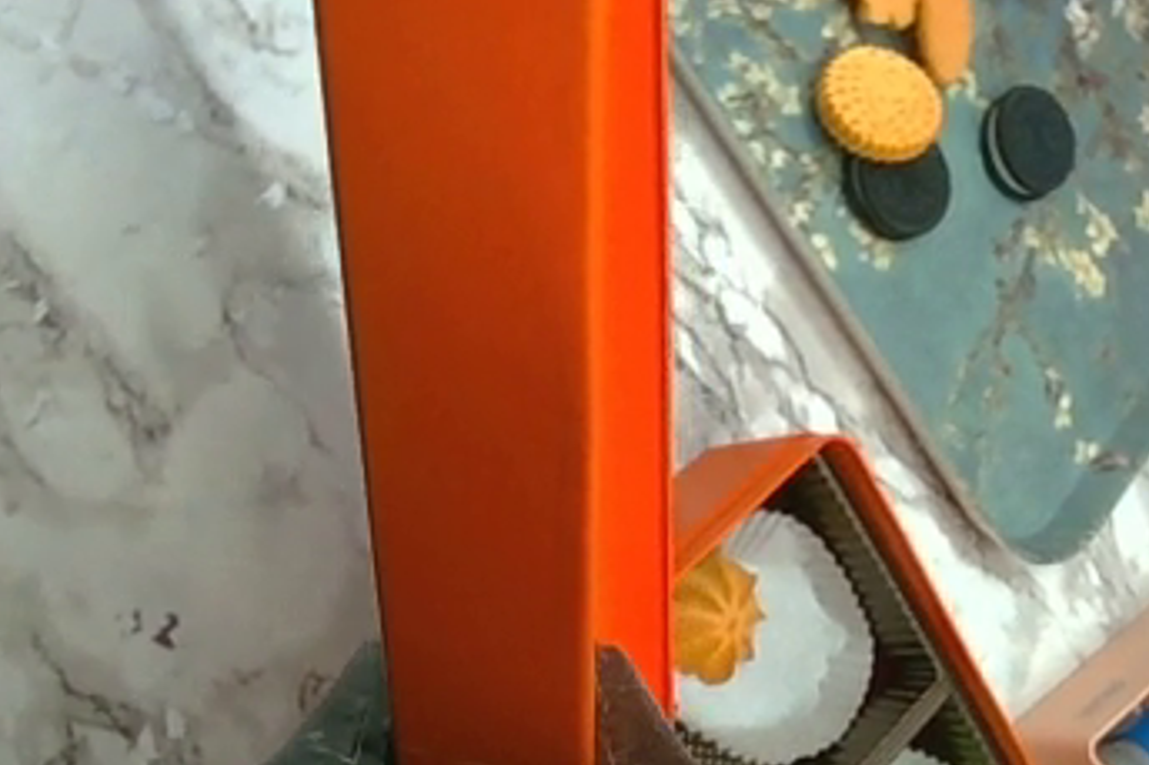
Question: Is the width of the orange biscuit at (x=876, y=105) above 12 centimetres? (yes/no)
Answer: no

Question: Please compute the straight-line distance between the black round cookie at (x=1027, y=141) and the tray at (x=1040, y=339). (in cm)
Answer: 8.2 centimetres

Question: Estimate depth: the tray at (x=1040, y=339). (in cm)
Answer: 55.6 centimetres

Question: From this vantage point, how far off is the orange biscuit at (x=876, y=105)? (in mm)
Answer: 486 millimetres

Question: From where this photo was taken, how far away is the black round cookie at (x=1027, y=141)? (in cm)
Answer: 54.0 centimetres

